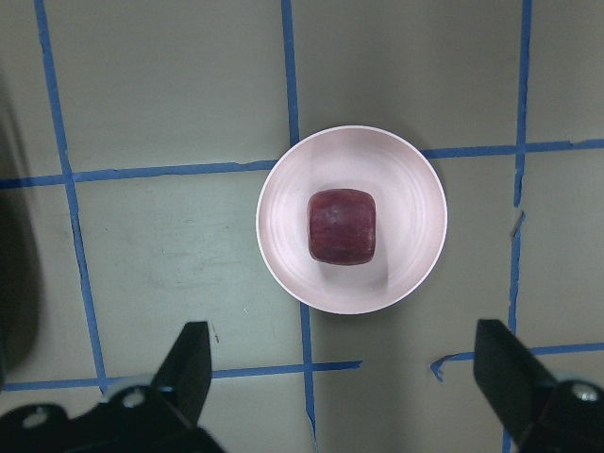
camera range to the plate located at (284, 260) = 472mm.
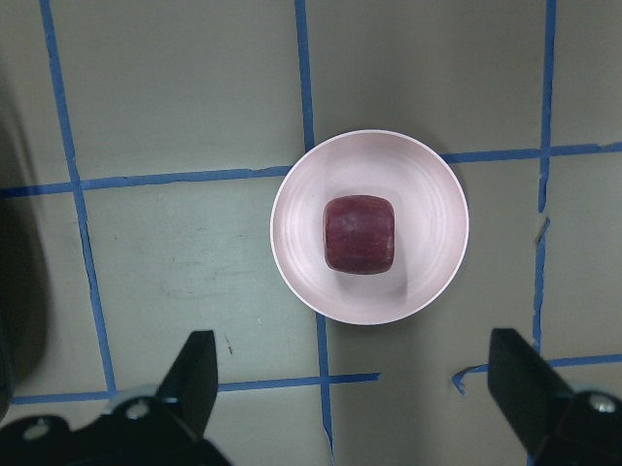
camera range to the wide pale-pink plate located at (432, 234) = 469mm.
